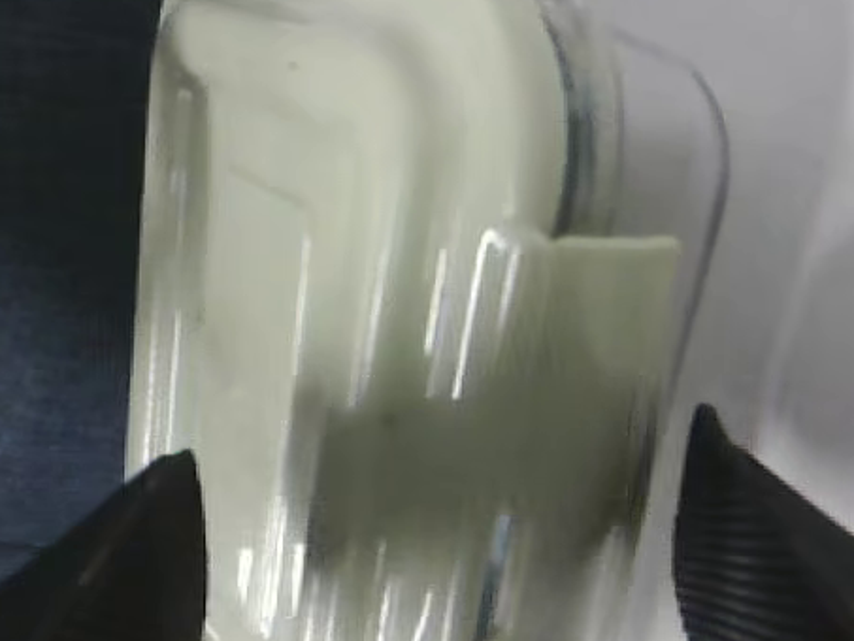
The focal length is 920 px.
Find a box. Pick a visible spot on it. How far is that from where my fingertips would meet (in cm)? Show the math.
Where the fingertips would meet: pixel (442, 505), depth: about 12.1 cm
Box: pixel (391, 327), depth: about 10.9 cm
Forward = object depth - fingertip depth = 10.9 - 12.1 = -1.2 cm
Right of the fingertips: about -0.6 cm
Down from the fingertips: about -2.4 cm
Distance = sqrt(forward^2 + right^2 + down^2) = sqrt((-1.2)^2 + (-0.6)^2 + (-2.4)^2) = 2.7 cm
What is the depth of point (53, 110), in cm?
18.4
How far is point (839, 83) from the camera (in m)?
0.126
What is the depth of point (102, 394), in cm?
21.5
